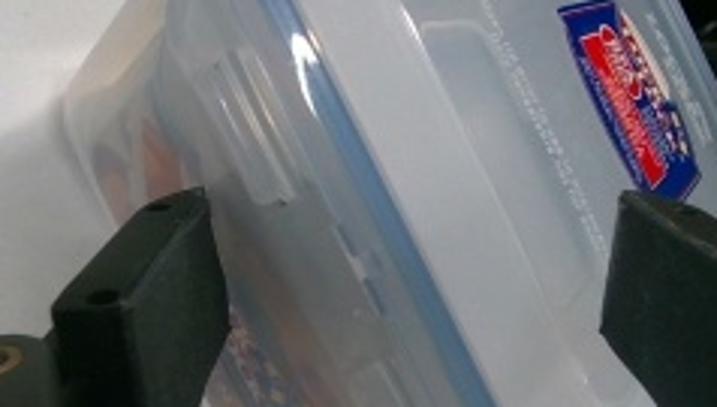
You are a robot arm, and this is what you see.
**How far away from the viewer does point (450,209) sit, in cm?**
Close to 8 cm.

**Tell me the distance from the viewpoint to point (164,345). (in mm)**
Looks like 71 mm.

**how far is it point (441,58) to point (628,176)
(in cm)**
Approximately 5 cm.

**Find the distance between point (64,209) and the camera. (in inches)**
Close to 5 in.

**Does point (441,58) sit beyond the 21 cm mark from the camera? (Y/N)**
N.

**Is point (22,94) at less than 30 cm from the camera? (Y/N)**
Y.

